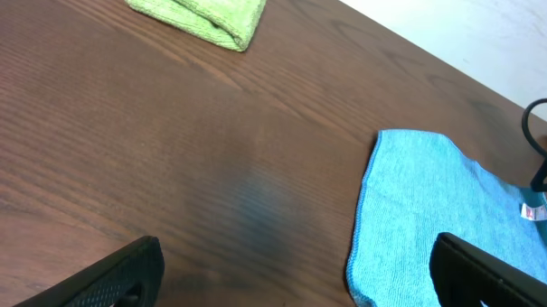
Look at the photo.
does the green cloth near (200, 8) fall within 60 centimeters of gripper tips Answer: Yep.
